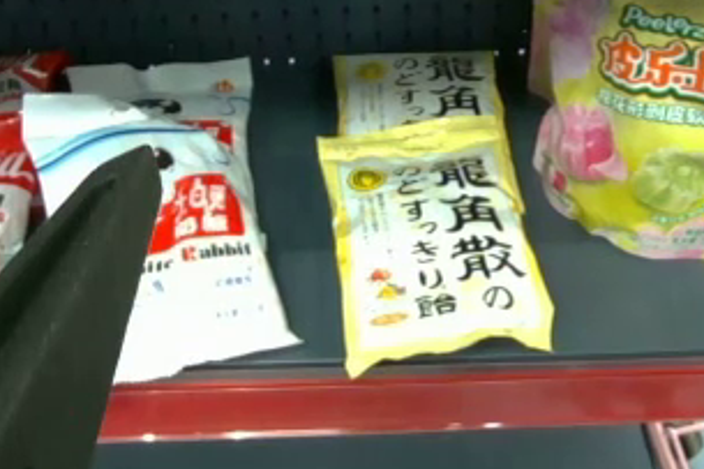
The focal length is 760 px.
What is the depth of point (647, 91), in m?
0.427
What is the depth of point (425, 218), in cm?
47.5
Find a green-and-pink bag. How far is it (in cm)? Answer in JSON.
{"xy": [677, 38], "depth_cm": 40.5}
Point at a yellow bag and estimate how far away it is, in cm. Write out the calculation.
Location: (437, 234)
Edge pixels: (338, 255), (519, 230)
Size in pixels = √((519 - 338)² + (255 - 230)²) = 183 px
Real size ≈ 11.3 cm
Distance = focal length × real size / size in pixels = 760 × 11.3 / 183 = 46.9 cm
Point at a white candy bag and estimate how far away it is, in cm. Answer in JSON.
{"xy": [183, 234], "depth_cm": 43.2}
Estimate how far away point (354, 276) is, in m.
0.454
